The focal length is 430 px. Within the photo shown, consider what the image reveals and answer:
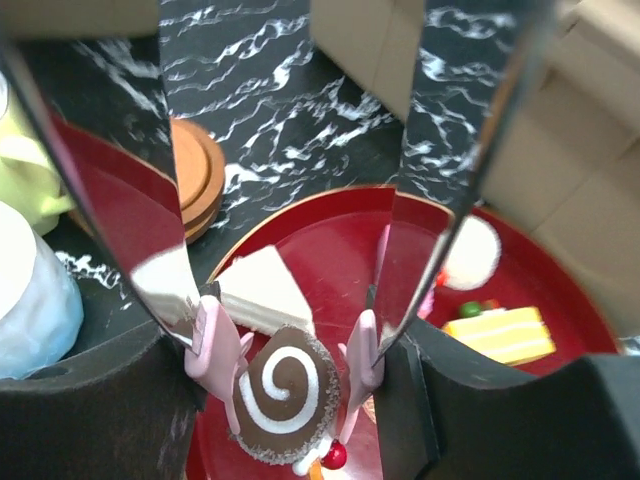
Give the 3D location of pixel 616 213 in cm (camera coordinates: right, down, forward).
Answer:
(18.9, -1.7, 27.8)

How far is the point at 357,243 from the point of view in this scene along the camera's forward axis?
345mm

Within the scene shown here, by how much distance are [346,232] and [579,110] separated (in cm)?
17.6

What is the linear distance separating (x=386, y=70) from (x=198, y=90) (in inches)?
7.01

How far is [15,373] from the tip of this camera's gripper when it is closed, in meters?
0.198

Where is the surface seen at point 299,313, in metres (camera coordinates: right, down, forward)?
(-0.012, 0.043, 0.256)

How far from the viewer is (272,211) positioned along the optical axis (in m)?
0.356

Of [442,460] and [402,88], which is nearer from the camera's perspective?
[442,460]

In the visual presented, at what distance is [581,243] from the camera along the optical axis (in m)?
0.311

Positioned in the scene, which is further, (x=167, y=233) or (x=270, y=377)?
(x=270, y=377)

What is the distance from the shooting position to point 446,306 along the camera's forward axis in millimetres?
326

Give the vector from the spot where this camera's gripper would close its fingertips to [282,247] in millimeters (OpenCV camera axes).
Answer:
(-19, -13, 187)

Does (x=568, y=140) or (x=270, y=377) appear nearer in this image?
(x=270, y=377)

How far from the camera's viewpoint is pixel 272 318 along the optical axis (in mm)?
261

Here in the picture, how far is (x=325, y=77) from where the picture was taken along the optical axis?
0.445m

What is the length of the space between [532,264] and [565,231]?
0.037 meters

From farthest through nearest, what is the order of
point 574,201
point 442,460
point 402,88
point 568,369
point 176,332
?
point 402,88
point 574,201
point 176,332
point 442,460
point 568,369

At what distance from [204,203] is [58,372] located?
0.245 m

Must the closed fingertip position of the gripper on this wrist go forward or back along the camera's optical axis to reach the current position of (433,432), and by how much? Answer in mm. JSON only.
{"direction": "back", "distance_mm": 75}

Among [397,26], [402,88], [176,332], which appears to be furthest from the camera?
[402,88]

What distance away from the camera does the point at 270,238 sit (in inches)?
12.85

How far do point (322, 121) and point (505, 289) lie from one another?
0.221 m

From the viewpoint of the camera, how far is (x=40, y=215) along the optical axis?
0.959ft

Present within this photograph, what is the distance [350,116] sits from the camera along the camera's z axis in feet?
1.381

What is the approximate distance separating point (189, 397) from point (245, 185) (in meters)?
0.271

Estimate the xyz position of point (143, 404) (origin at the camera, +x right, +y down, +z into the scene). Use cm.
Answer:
(-3.3, 3.1, 8.0)

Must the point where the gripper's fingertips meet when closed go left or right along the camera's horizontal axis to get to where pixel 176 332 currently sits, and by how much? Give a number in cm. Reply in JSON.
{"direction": "left", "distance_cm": 2.0}
